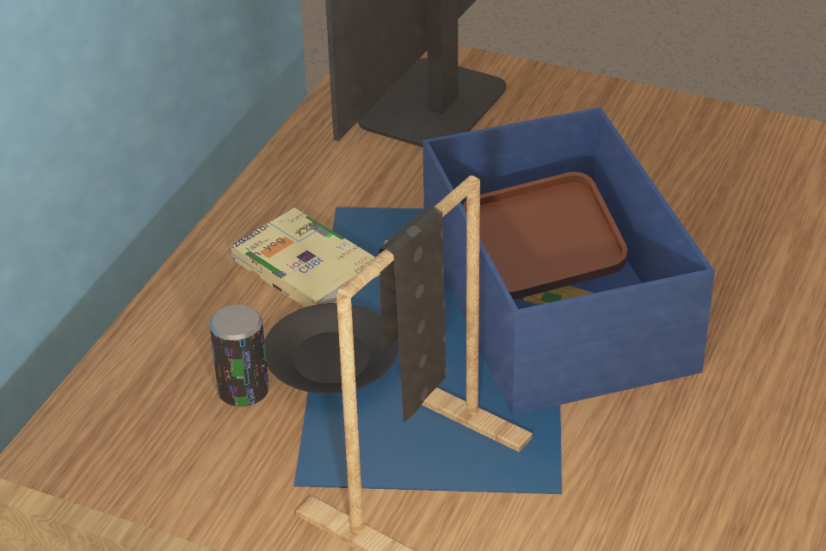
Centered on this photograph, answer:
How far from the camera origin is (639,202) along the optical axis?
2264 mm

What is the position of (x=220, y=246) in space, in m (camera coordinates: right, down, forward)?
(-0.274, -0.041, 2.407)

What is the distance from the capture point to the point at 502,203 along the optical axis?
2.312 metres

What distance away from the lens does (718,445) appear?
82.04 inches

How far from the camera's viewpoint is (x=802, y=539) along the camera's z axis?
196.4 centimetres

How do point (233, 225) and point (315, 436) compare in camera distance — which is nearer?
point (315, 436)

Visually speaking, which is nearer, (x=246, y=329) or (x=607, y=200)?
(x=246, y=329)

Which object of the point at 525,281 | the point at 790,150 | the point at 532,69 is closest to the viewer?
the point at 525,281

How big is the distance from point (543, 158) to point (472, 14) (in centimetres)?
224.6

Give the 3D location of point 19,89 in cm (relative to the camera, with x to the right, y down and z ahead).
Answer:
(-50.8, -24.0, 217.7)

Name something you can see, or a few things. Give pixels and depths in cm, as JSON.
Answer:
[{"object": "book", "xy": [300, 257], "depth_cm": 233.9}, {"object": "monitor", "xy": [385, 55], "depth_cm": 245.4}]

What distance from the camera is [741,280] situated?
232.9cm

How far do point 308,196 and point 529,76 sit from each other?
0.468 metres

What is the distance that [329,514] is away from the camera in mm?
1987

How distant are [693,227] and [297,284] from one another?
57.9 cm

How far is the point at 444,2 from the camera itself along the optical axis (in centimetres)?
252.1

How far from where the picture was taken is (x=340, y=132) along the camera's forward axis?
94.33 inches

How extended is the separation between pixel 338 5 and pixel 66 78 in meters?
0.380
